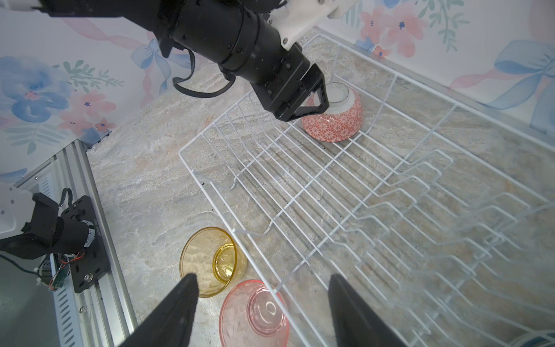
What distance lies between the pink-red patterned bowl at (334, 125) and the tips of the gripper (inches)? 12.0
